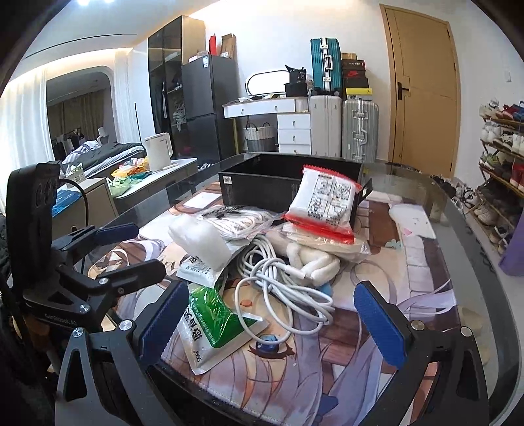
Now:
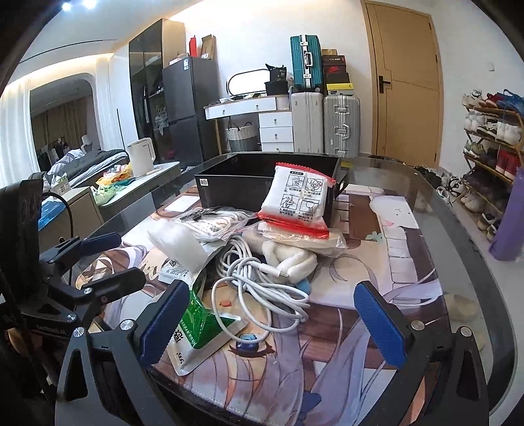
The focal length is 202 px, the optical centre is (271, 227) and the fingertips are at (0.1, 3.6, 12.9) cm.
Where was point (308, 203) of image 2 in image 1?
[335, 208]
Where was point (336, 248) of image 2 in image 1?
[360, 254]
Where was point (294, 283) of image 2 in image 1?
[317, 286]
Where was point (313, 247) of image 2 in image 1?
[338, 252]
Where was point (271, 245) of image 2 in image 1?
[295, 247]
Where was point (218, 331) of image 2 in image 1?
[239, 330]
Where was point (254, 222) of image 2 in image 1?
[279, 223]
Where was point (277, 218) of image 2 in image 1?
[304, 221]
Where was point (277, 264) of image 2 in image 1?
[301, 267]
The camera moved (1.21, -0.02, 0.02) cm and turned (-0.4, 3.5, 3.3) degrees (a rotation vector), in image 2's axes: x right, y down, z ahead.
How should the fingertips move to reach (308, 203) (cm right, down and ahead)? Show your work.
In image 1: (335, 208)
Lens distortion: too large to triangulate
Estimated depth ~ 16.0 cm
Right of the camera = (x - centre x) * depth / focal length = (308 - 271) * 16.0 / 202 = 2.9 cm
Down from the camera = (y - centre y) * depth / focal length = (203 - 227) * 16.0 / 202 = -1.9 cm
From the fingertips = (right, down, depth) - fingertips = (2.9, -1.9, 16.0) - (0.1, 3.6, 12.9) = (2.8, -5.5, 3.1) cm
Would the fingertips close on that exact spot? no
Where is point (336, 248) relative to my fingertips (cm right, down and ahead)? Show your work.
In image 1: (360, 254)
Lens distortion: too large to triangulate
Estimated depth ~ 16.3 cm
Right of the camera ~ 5.4 cm
Down from the camera ~ 1.8 cm
From the fingertips = (right, down, depth) - fingertips = (5.4, 1.8, 16.3) - (0.1, 3.6, 12.9) = (5.3, -1.8, 3.4) cm
Would the fingertips close on that exact spot? no
